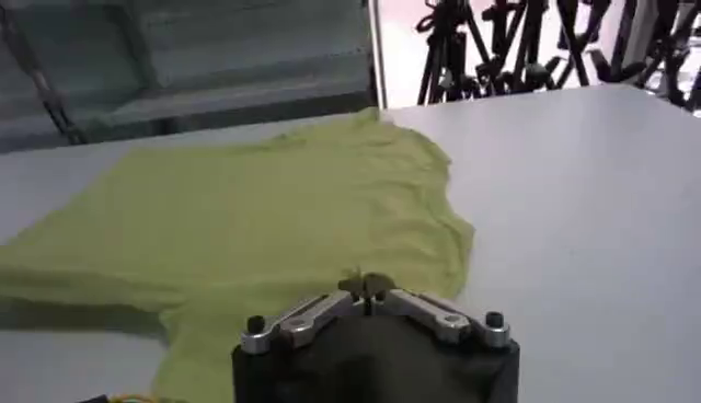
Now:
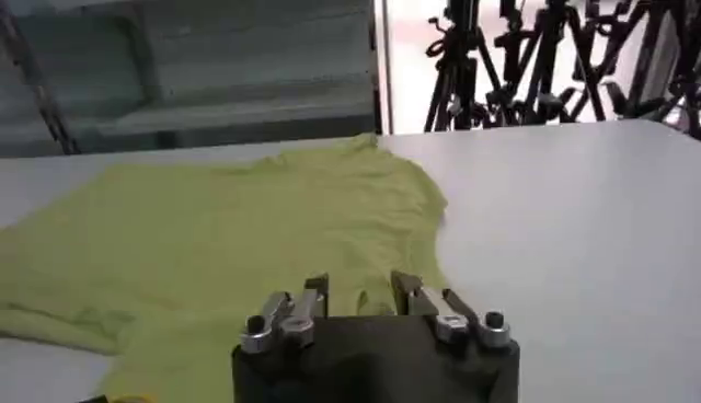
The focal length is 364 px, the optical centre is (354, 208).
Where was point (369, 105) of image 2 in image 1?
[365, 82]
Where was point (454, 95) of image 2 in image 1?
[445, 69]
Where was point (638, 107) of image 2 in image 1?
[620, 73]
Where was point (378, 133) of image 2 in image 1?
[377, 107]
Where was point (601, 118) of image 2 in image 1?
[585, 84]
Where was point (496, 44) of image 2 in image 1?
[484, 17]
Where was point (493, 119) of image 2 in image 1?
[483, 91]
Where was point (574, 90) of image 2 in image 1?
[559, 59]
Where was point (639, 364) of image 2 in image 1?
[605, 269]
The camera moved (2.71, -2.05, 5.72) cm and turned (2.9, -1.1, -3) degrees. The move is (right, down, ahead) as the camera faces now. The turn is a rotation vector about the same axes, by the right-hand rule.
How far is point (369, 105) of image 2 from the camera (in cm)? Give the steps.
Same point in image 1: (365, 82)
Lens distortion: small
Without the rotation = (365, 82) rotated by (-2.9, 1.1, 3) degrees = (378, 103)
Disparity in x = 378 - 369 = 9 px, too small to triangulate
Depth by eye ~ 101.7 cm
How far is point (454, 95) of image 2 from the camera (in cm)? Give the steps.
Same point in image 1: (445, 69)
Lens distortion: small
Without the rotation = (445, 69) rotated by (-2.9, 1.1, 3) degrees = (457, 94)
Disparity in x = 457 - 454 = 3 px, too small to triangulate
Depth by eye ~ 105.6 cm
